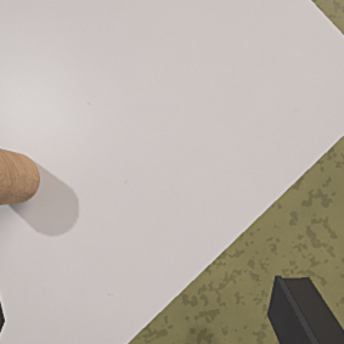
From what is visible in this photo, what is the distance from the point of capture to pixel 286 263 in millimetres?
276

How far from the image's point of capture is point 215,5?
28.4 centimetres

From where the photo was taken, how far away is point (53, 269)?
0.893ft

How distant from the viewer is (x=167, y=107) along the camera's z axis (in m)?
0.28

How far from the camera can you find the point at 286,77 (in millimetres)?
282
